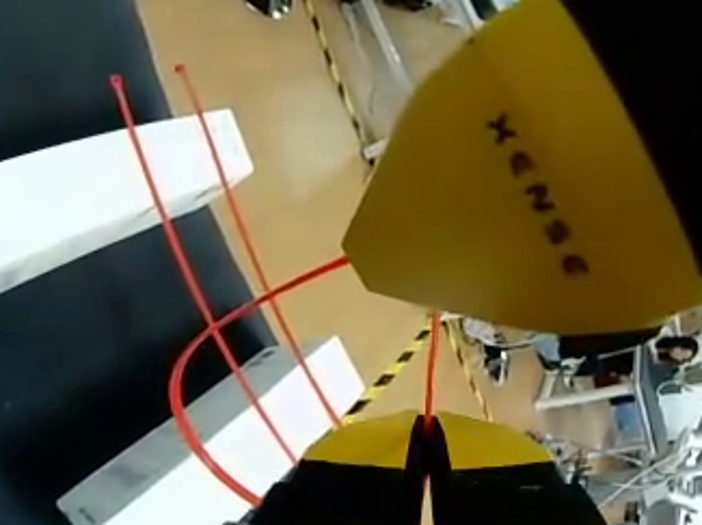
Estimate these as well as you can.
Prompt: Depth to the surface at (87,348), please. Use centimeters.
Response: 33.7

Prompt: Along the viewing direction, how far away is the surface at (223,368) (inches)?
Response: 17.2

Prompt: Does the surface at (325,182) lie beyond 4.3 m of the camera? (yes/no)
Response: No.

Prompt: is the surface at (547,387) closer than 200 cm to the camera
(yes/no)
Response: No.

